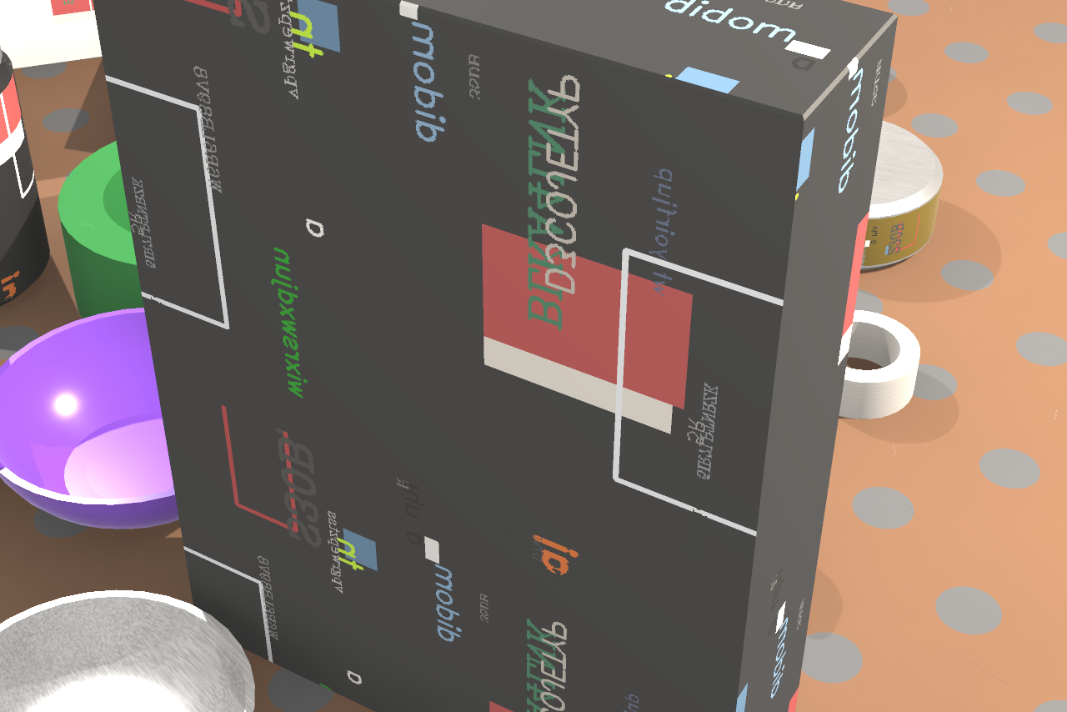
1. How far back from the surface at (167, 635) is the surface at (861, 303) along the optical axis? Use a full sentence.
Along the optical axis, the surface at (861, 303) lies beyond the surface at (167, 635) by 171mm.
2. how far is it the surface at (189, 429) to the surface at (22, 271)
Use a full sentence.
The straight-line distance between the surface at (189, 429) and the surface at (22, 271) is 242mm.
3. How far into the scene is the surface at (189, 429), counting from the camera? Use a full sentence.
The surface at (189, 429) lies at roughly 558mm from the camera.
